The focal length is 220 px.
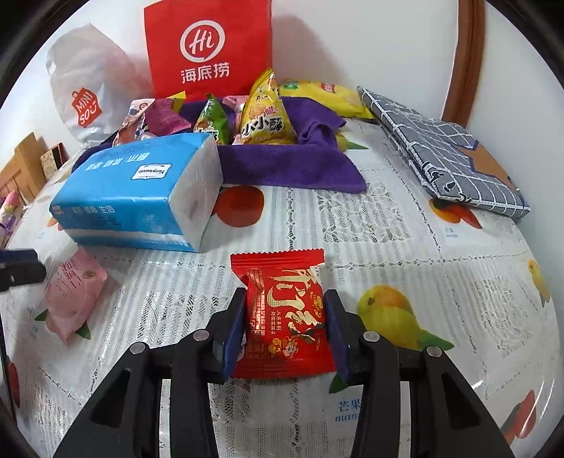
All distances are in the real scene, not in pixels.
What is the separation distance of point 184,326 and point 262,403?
0.06 m

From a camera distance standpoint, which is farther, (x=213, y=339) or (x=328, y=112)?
(x=328, y=112)

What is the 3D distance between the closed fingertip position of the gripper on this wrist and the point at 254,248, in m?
0.04

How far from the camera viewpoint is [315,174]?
7.33 inches

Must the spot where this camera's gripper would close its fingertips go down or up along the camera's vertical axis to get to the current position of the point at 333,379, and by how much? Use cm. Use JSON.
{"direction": "down", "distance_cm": 3.5}

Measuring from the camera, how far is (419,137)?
222 mm

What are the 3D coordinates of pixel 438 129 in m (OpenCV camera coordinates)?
(0.323, -0.235, 0.333)

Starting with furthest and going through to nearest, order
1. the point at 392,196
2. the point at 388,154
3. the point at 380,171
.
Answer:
the point at 388,154
the point at 380,171
the point at 392,196

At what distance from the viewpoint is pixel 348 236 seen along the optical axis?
158mm

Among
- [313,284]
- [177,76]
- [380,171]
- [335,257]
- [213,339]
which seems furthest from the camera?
[177,76]

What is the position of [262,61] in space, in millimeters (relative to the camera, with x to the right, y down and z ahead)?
(-39, -287, 261)

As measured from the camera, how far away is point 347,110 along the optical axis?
32.8cm

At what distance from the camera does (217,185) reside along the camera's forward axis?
0.583 feet

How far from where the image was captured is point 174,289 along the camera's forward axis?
0.13 meters

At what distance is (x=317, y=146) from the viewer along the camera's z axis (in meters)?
0.17

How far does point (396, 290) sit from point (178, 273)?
147 millimetres

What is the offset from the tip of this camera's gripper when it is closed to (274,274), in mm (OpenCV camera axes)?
(-8, -18, -18)

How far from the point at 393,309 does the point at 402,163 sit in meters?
0.20

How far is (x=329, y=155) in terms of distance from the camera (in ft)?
0.59

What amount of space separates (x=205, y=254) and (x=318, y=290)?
8.4cm

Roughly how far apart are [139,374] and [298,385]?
74mm

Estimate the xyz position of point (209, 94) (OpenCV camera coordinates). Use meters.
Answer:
(-0.090, -0.169, 0.201)

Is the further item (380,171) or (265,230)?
(380,171)

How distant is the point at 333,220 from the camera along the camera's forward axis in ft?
0.55

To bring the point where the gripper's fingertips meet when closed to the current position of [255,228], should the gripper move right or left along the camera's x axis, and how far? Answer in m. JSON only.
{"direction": "left", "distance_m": 0.024}

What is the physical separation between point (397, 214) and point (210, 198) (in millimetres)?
160

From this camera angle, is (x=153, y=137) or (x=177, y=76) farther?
(x=177, y=76)
